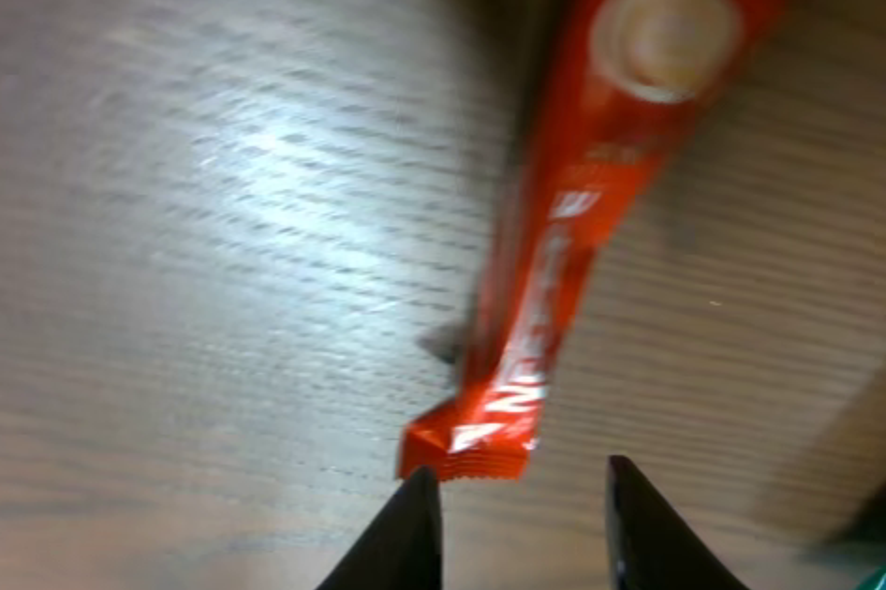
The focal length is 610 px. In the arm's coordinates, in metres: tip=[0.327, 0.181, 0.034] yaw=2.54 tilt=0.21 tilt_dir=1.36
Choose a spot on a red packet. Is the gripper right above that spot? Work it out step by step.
Red packet: at (675, 12)
Spot straight below the gripper: (499, 399)
Error right in the image ≈ 0.024 m
Error up in the image ≈ 0.067 m
Image right, in the arm's axes = (cos(yaw), sin(yaw)) = (cos(2.54), sin(2.54)) = (-0.824, 0.566)
Image up, in the arm's axes = (-sin(yaw), cos(yaw)) = (-0.566, -0.824)
Move = error right × image right + error up × image up = 0.024 × (-0.824, 0.566) + 0.067 × (-0.566, -0.824) = (-0.058, -0.042) m
New position = tip + move = (0.327, 0.181) + (-0.058, -0.042) = (0.269, 0.139) m
Distance to move = √((-0.058)² + (-0.042)²) = 0.072 m
Lined up (within 0.02 m)? 0.072 ≥ 0.02, so no
